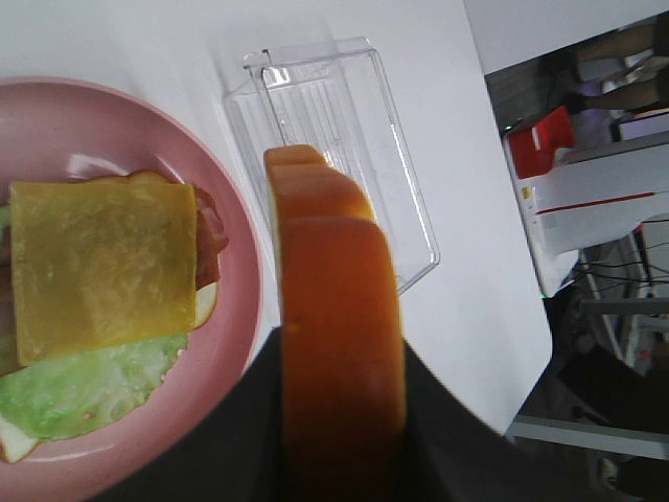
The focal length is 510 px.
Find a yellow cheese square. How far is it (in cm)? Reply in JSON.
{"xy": [102, 253], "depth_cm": 25.2}
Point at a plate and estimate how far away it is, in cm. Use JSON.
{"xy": [66, 130], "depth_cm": 27.5}
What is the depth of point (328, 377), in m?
0.075
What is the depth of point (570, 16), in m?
0.574
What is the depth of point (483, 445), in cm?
7.2
